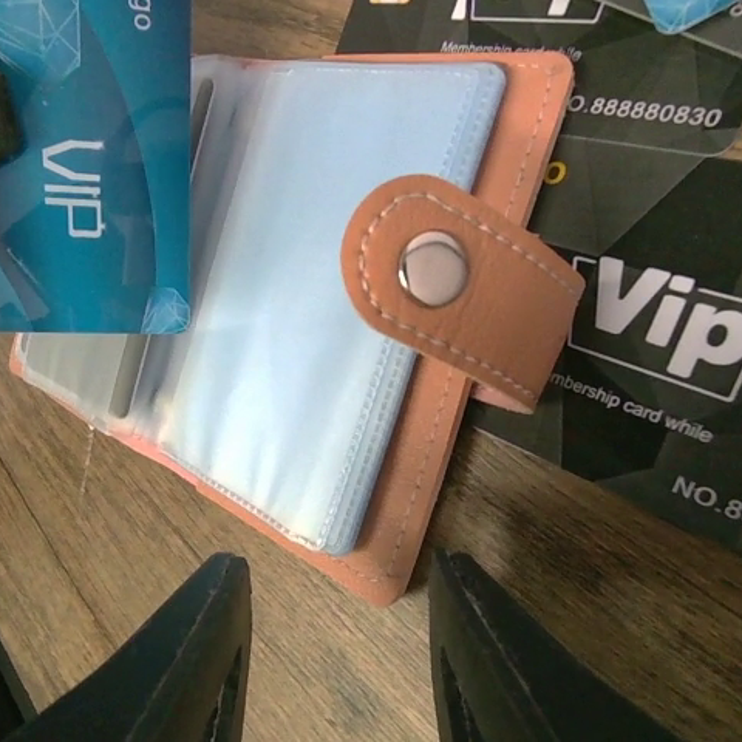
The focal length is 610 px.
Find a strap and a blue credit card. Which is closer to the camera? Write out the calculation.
Strap: pixel (444, 277), depth ≈ 7.8 cm
Blue credit card: pixel (65, 240), depth ≈ 12.7 cm
Comparison: 7.8 < 12.7
Answer: strap
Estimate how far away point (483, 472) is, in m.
0.109
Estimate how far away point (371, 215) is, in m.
0.075
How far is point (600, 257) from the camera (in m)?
0.100
